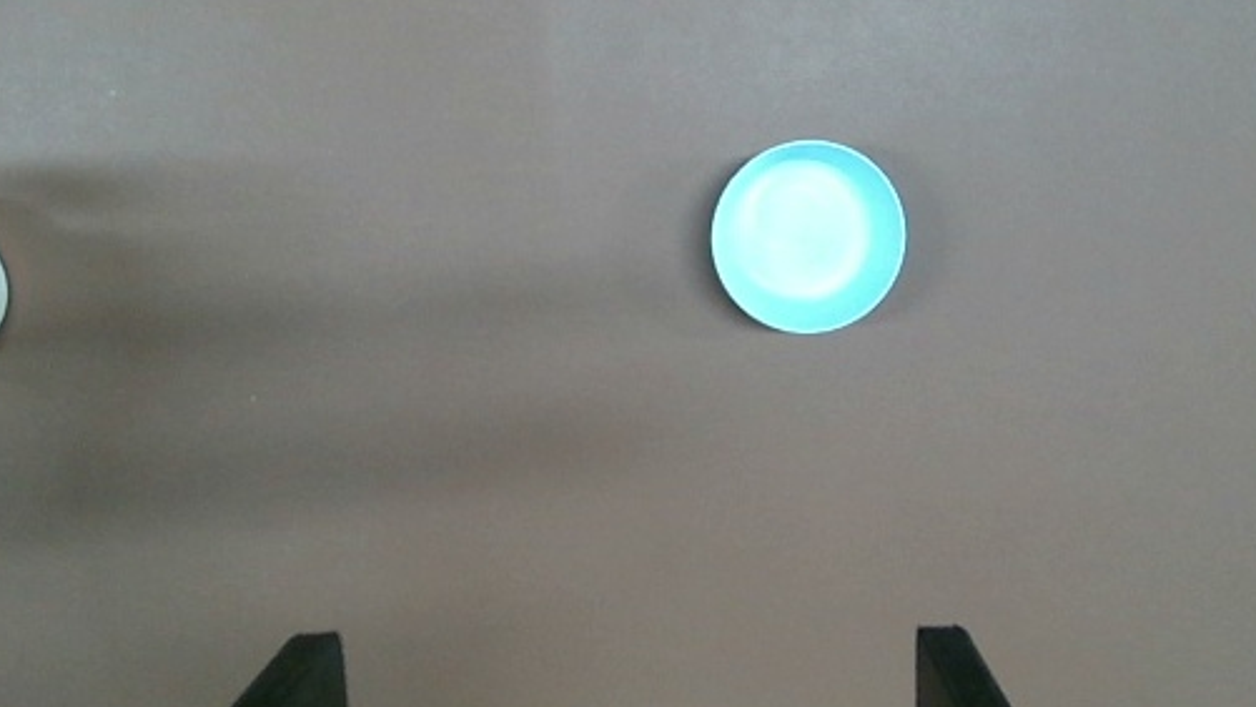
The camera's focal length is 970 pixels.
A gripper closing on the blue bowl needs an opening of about 12.0cm.
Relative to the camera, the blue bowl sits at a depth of 62.4cm.
